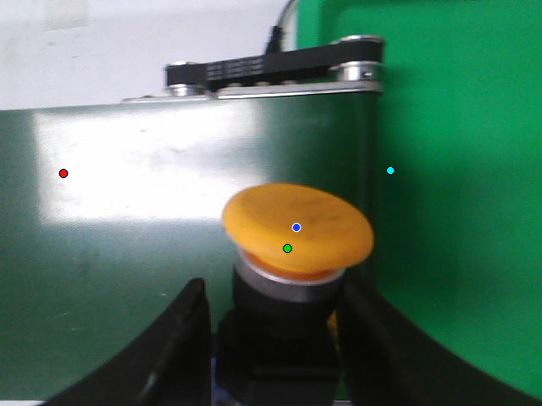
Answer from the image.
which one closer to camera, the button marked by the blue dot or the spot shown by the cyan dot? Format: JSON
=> {"estimate": "button marked by the blue dot"}
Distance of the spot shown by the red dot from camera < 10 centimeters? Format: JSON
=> {"estimate": false}
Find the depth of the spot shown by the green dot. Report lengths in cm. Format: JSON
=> {"estimate_cm": 8.7}
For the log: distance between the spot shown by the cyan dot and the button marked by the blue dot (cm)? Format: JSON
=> {"estimate_cm": 18.8}
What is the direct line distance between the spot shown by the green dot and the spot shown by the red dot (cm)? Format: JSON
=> {"estimate_cm": 16.6}
